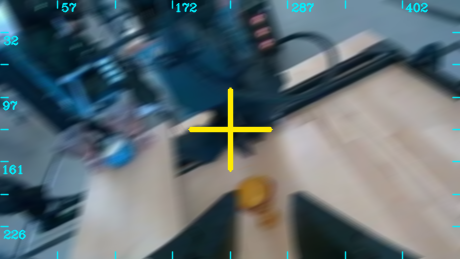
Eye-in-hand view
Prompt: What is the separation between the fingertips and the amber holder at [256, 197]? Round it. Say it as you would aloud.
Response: fourteen inches

